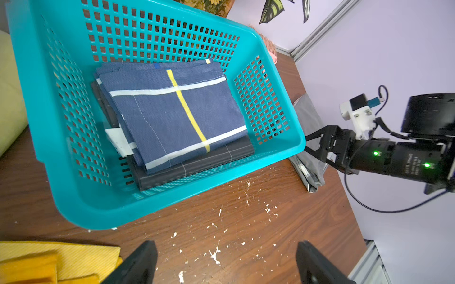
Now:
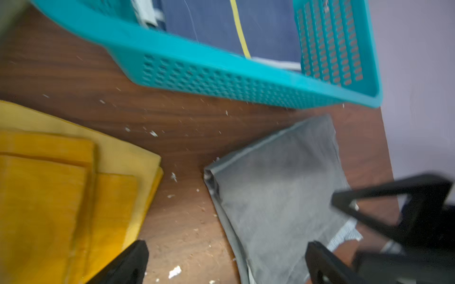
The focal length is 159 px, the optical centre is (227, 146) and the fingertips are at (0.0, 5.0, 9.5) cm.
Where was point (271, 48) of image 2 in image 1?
[221, 123]
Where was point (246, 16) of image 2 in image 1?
[197, 109]
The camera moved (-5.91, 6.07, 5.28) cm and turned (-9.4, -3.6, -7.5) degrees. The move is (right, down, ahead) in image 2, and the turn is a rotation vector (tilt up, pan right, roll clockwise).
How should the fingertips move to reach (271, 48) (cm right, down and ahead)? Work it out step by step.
Match in image 1: (221, 123)
Lens distortion: small
Without the rotation = (221, 123) rotated by (9.4, 3.6, 7.5) degrees = (236, 96)
Disparity in y = 96 - 48 = 48 px
Pixels from centre = 96 - 146 = -50 px
Depth = (focal length * move down - pixels from centre * move ahead) / disparity = (159 * 6.07 - (-50) * 5.28) / 48 = (965.13 - (-264)) / 48 = 1229.13 / 48 = 25.6 cm
Right of the camera: about 7.2 cm
Down from the camera: about -14.8 cm
From the fingertips = (right, down, depth) - fingertips = (7.2, -14.8, 25.6) - (0.0, 5.0, 9.5) = (7.2, -19.8, 16.1) cm
Between the fingers? no
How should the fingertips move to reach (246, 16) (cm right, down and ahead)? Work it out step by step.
Match in image 1: (197, 109)
Lens distortion: small, but non-square pixels can throw off triangulation
Depth: about 23.3 cm
Right of the camera: about 2.9 cm
Down from the camera: about -17.8 cm
From the fingertips = (right, down, depth) - fingertips = (2.9, -17.8, 23.3) - (0.0, 5.0, 9.5) = (2.9, -22.8, 13.8) cm
Between the fingers? no
